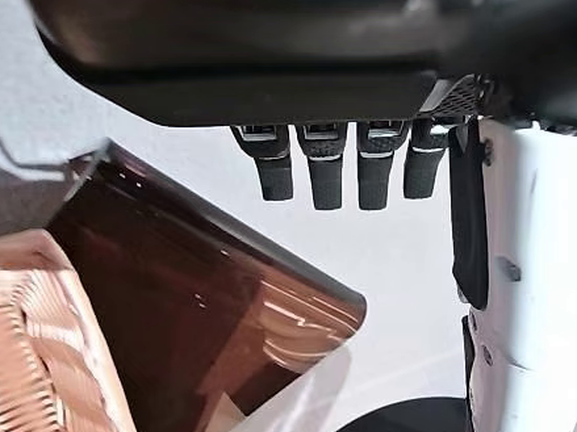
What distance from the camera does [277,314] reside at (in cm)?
39.7

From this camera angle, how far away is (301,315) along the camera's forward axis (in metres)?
0.40

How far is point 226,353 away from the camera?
415mm

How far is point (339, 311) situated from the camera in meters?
0.39

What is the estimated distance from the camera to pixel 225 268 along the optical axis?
37.3 centimetres

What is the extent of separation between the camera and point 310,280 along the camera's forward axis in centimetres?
38.6

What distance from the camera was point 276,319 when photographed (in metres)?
0.40
